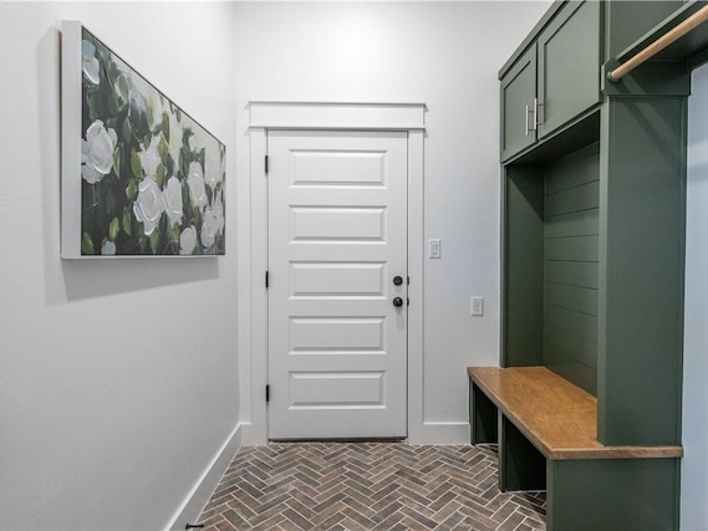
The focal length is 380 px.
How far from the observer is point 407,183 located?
103 inches

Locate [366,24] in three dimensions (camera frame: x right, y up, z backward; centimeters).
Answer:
(8, 162, -258)

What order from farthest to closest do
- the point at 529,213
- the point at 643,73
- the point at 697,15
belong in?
the point at 529,213
the point at 643,73
the point at 697,15

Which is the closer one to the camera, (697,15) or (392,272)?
(697,15)

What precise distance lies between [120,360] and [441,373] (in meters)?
1.98

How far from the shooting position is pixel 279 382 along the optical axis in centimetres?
266

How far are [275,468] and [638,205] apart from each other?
2.34 m

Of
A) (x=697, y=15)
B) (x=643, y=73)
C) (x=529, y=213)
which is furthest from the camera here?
(x=529, y=213)

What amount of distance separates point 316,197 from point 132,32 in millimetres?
1379

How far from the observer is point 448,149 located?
8.58 feet

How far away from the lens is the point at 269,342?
266 centimetres

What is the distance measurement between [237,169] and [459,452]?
241 cm

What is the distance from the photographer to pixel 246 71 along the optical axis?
8.51 feet

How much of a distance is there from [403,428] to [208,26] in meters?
2.75

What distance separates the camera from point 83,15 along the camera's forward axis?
1.15 meters

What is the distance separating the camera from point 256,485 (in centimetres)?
218

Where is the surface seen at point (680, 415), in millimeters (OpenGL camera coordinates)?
(1299, -600, -1512)

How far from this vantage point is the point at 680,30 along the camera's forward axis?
118 centimetres

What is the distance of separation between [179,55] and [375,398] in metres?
2.30

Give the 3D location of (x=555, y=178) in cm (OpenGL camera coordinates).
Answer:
(127, 55, -240)

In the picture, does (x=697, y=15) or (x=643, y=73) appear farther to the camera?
(x=643, y=73)

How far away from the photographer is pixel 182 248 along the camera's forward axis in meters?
1.71

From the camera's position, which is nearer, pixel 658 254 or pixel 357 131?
pixel 658 254
